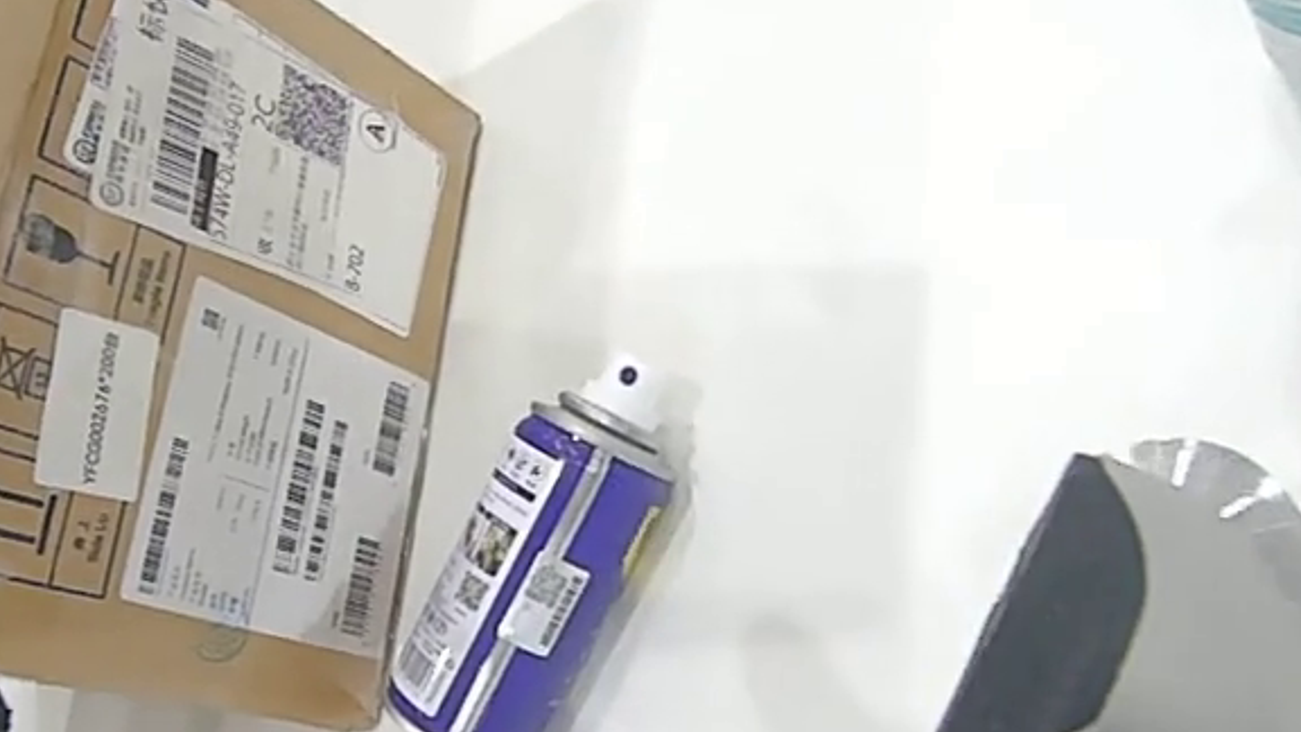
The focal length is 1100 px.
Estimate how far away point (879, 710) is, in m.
0.246
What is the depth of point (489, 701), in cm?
28.4
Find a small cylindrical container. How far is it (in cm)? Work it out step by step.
Location: (504, 640)
Opposite edges: (471, 518), (621, 595)
Size in pixels = sqrt((621 - 471)^2 + (595 - 518)^2) = 169 px
Physical size: about 4.5 cm
Depth = focal length * physical size / size in pixels = 1100 * 4.5 / 169 = 29.3 cm
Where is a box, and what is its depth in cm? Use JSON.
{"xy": [82, 242], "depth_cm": 30.4}
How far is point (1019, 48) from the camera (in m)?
0.268
